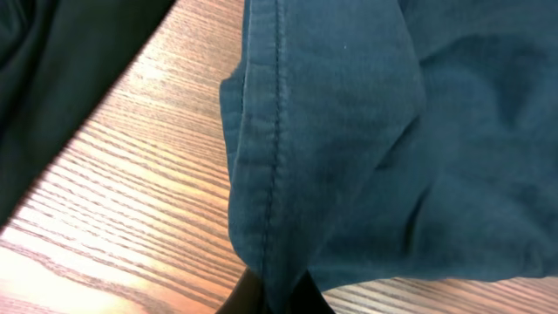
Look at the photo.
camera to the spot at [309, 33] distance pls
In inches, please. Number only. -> 7.1
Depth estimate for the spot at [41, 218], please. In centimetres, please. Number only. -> 20.5
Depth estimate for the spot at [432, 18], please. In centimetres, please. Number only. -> 19.2
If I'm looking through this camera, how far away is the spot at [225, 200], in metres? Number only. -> 0.217
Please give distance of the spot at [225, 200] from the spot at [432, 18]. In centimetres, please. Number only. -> 19.5
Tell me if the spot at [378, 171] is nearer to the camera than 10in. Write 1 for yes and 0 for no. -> 1
